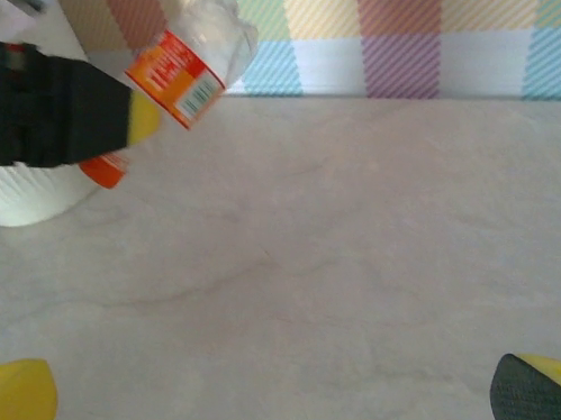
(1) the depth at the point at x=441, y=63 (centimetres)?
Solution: 50.8 cm
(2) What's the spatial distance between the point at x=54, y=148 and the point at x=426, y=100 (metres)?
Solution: 0.427 m
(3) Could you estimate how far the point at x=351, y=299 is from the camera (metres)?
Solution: 0.376 m
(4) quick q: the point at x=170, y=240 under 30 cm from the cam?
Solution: no
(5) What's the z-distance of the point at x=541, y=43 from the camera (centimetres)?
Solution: 45.6 cm
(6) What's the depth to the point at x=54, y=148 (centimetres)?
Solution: 24.9 cm
